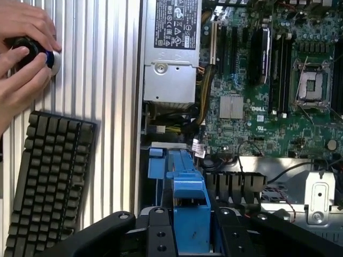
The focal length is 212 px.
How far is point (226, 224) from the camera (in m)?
0.09
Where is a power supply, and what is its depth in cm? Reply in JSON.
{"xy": [173, 48], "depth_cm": 25.5}
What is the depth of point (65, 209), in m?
0.40
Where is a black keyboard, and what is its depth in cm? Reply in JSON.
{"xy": [47, 181], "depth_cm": 39.9}
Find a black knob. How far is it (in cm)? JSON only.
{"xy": [32, 50], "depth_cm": 36.9}
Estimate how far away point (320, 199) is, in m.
0.33
